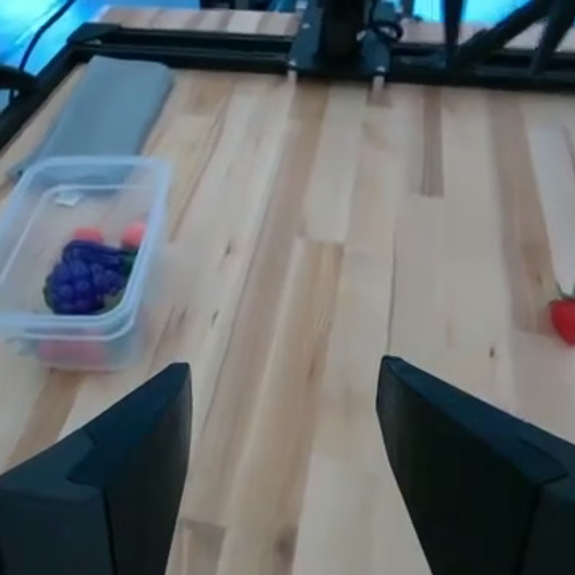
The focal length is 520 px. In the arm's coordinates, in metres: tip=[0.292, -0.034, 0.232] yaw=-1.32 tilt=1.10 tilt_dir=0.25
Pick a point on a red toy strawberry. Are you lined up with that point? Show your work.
Red toy strawberry: pixel (574, 310)
Going straight down, the gripper lands: below the picture
Gap right in the picture ≈ 0.240 m
Gap up in the picture ≈ 0.189 m
Picture right, in the arm's axes = (cos(yaw), sin(yaw)) = (cos(-1.32), sin(-1.32)) = (0.248, -0.969)
Picture up, in the arm's axes = (-sin(yaw), cos(yaw)) = (0.969, 0.248)
Move = gap right · picture right + gap up · picture up = 0.240 · (0.248, -0.969) + 0.189 · (0.969, 0.248) = (0.243, -0.186) m
Goal = tip + move = (0.292, -0.034) + (0.243, -0.186) = (0.535, -0.220) m
Length of the move = √(0.243² + (-0.186)²) = 0.306 m
Lined up (within 0.02 m)? 0.306 ≥ 0.02, so no
